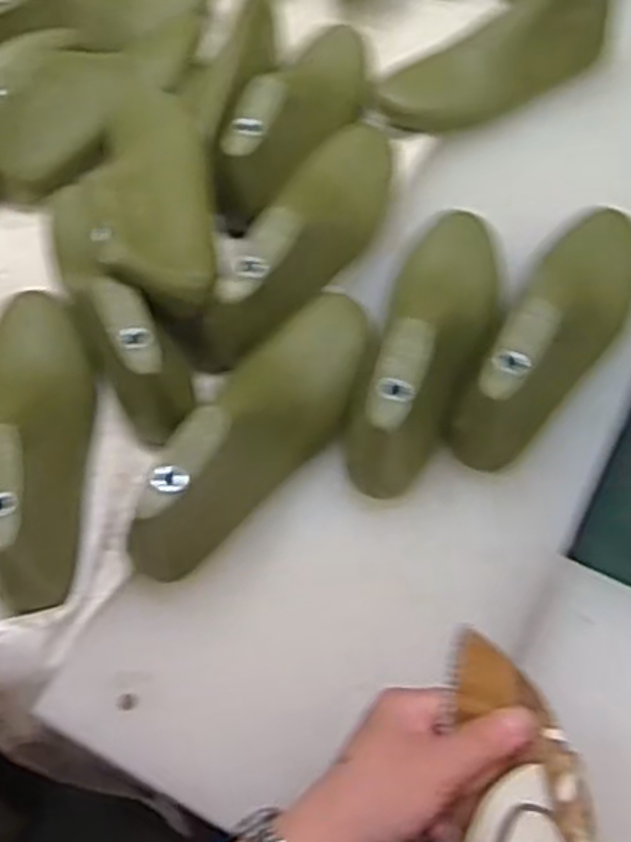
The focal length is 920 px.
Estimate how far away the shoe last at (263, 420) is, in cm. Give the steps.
Endpoints: (129, 554), (368, 315)
Physical size ≈ 22.2 cm
Size in the image = sqrt((368 - 129)^2 + (554 - 315)^2) = 338 px
Distance = focal length * physical size / size in the image = 920 * 22.2 / 338 = 60.4 cm
